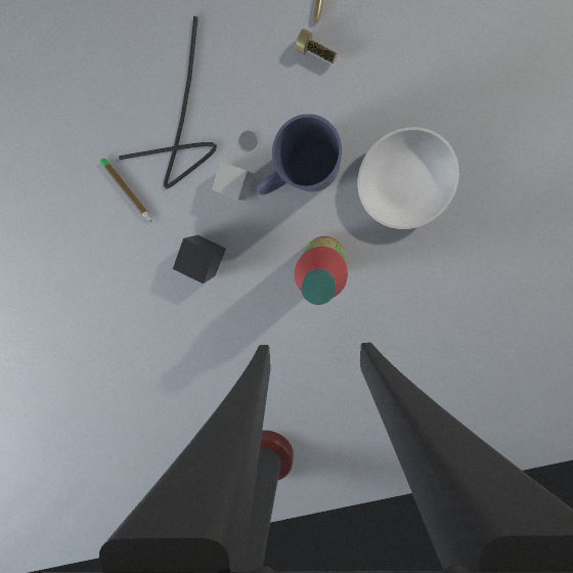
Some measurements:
1. Does the bottle at <320, 279> appear closer to the camera than the coin at <248, 140> in this picture?
Yes
2. Would you say the block at <232, 181> sits under 10 in away from the camera?
No
3. Give me the depth of the bolt at <313, 46>. A rough figure will do.
15 in
4. what is distance between the block at <232, 181> and the point at <68, 64>
A rough figure will do.
11 in
5. Depth to the bowl at <408, 178>, please. A rough figure will do.
16 in
6. For this image, determine the depth of the mug at <304, 155>. A rough figure will do.
16 in
7. camera to the point at <443, 228> distance pls
A rough figure will do.
16 in
8. Distance of the point at <519, 186> from the lens? A rough figure will do.
15 in
